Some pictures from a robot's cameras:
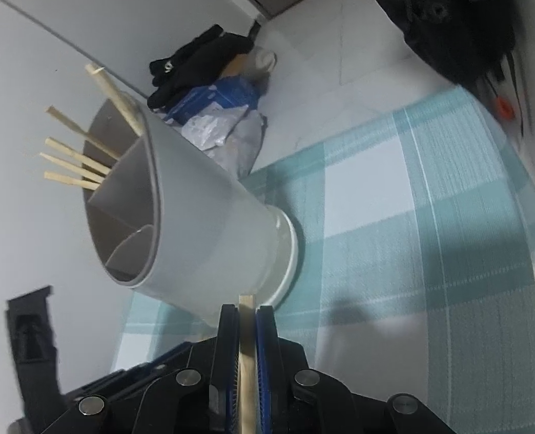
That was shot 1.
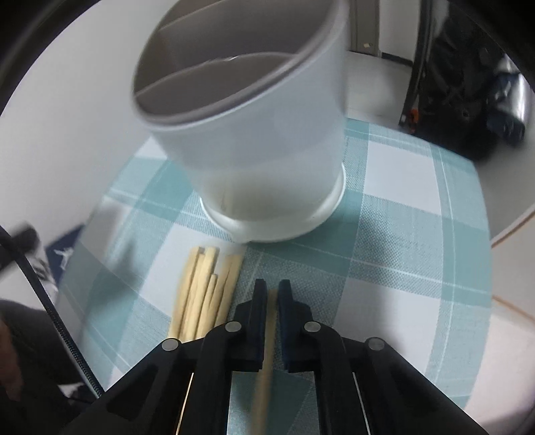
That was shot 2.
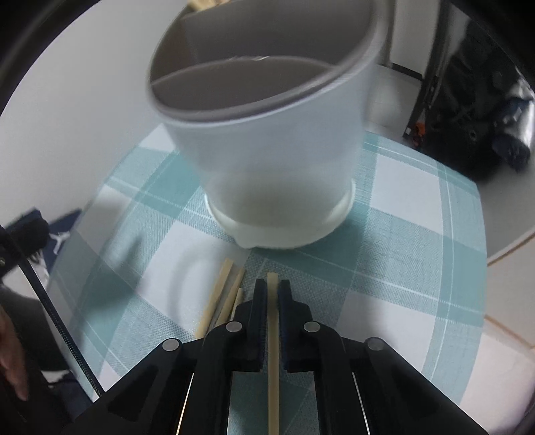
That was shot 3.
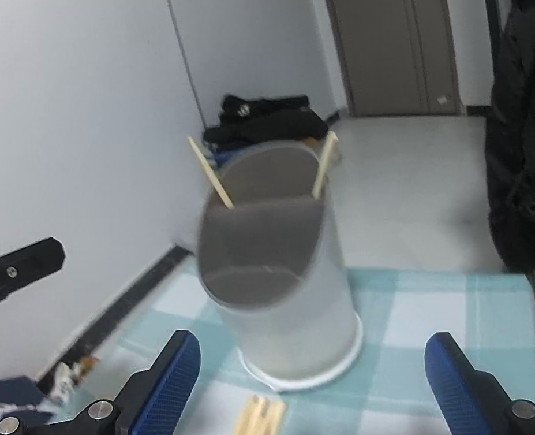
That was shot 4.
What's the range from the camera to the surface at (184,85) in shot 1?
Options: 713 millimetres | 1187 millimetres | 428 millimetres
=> 1187 millimetres
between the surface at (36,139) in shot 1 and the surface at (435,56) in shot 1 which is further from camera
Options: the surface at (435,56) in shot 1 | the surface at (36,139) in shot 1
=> the surface at (36,139) in shot 1
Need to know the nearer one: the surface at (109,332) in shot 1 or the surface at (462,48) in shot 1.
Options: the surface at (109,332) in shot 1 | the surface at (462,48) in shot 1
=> the surface at (462,48) in shot 1
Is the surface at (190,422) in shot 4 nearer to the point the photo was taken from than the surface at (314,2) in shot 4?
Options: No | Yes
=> Yes
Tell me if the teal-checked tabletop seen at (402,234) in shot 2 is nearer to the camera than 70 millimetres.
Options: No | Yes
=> No
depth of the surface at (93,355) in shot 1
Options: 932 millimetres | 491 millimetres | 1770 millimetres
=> 932 millimetres
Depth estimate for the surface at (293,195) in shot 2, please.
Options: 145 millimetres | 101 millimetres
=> 101 millimetres
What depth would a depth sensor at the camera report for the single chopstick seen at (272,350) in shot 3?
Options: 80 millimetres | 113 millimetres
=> 113 millimetres
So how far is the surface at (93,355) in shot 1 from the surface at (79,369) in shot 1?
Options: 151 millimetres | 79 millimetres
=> 79 millimetres
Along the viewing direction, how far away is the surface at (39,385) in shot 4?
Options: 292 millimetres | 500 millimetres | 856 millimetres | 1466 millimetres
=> 856 millimetres
